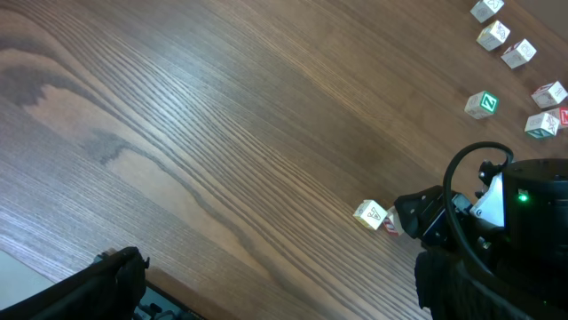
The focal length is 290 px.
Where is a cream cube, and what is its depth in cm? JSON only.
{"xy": [519, 53], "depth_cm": 48.6}
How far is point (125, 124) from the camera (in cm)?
38.0
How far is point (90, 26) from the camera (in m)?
0.39
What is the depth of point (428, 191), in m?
0.34
